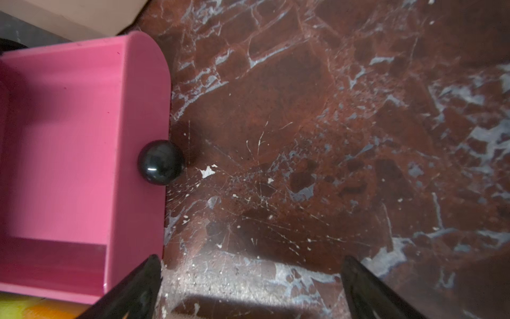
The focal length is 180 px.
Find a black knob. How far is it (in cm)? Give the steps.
Pixel: (161, 162)
Endpoints: (147, 144), (173, 179)
Apparent size = √((173 - 147)² + (179 - 144)²) = 44 px
Physical size ≈ 2.9 cm
Depth = focal length · physical size / apparent size = 180 · 2.9 / 44 = 11.9 cm
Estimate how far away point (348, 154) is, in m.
0.125
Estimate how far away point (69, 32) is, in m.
0.162
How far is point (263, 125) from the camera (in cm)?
14.0
